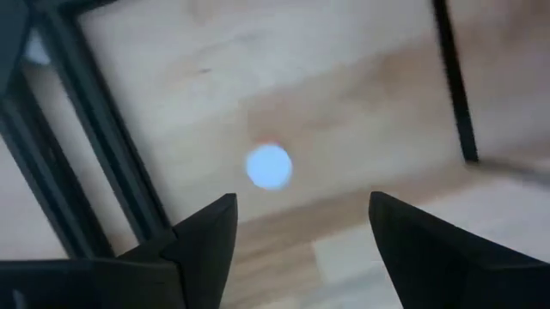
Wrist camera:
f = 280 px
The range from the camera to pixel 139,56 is 0.204 metres.
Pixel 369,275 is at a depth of 0.246 metres.
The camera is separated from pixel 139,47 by 0.203 metres.
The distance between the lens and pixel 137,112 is 0.212 metres.
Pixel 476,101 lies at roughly 0.221 metres from the camera.
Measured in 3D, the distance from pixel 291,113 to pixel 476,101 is 0.149 metres.
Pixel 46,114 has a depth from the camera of 0.204 metres.
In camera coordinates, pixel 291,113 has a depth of 0.217 metres.
